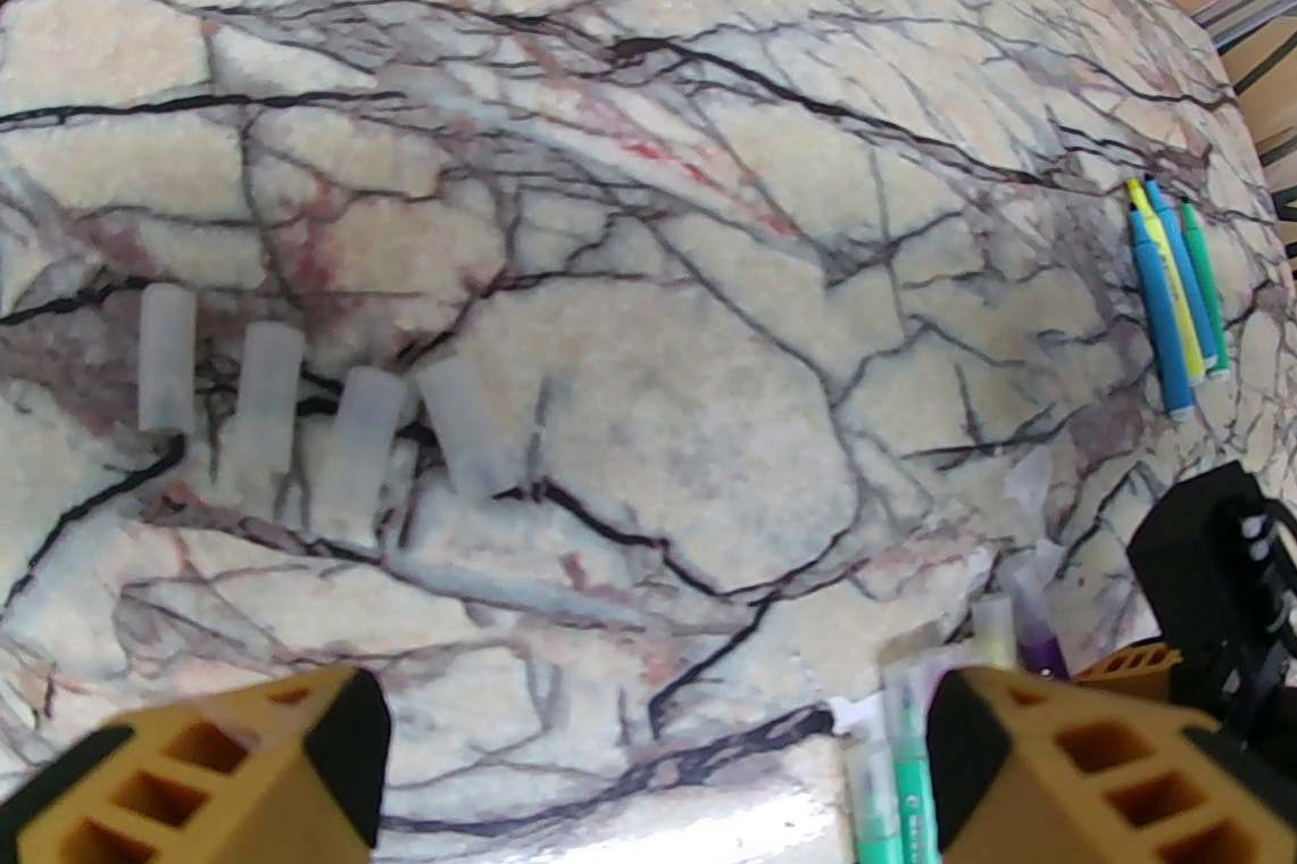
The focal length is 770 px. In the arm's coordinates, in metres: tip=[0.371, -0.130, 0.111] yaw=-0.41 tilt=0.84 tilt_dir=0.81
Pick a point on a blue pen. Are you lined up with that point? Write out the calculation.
Blue pen: at (1149, 262)
Where the gripper would land if lowered vertically: (478, 625)
Gap right in the picture ≈ 0.339 m
Gap up in the picture ≈ 0.154 m
Picture right, in the arm's axes = (cos(yaw), sin(yaw)) = (cos(-0.41), sin(-0.41)) = (0.917, -0.399)
Picture up, in the arm's axes = (-sin(yaw), cos(yaw)) = (0.399, 0.917)
Move = gap right × picture right + gap up × picture up = 0.339 × (0.917, -0.399) + 0.154 × (0.399, 0.917) = (0.372, 0.006) m
New position = tip + move = (0.371, -0.130) + (0.372, 0.006) = (0.743, -0.124) m
Distance to move = √(0.372² + 0.006²) = 0.372 m
Lined up (within 0.02 m)? 0.372 ≥ 0.02, so no
